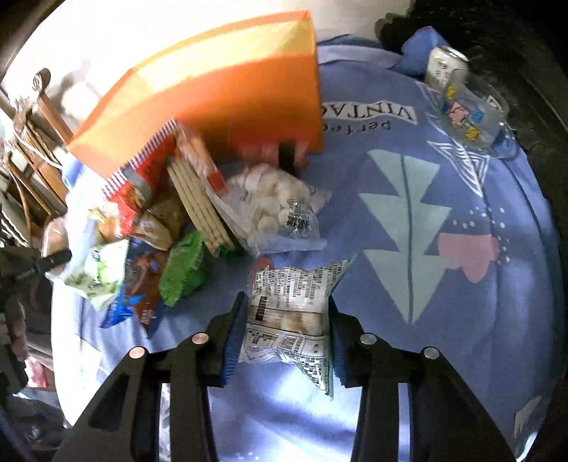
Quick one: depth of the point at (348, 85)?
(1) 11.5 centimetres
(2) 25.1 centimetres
2
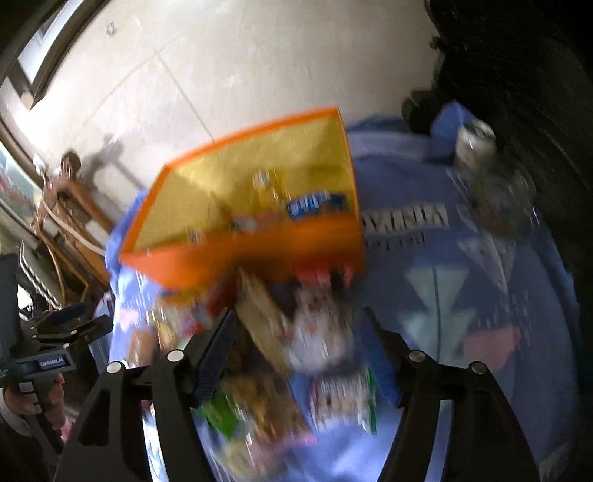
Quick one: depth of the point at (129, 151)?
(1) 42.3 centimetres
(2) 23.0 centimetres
1
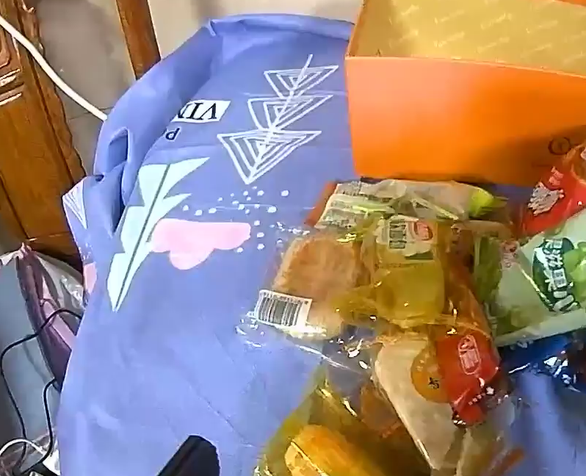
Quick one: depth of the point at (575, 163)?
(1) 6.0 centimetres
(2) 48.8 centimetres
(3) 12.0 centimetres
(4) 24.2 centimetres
4
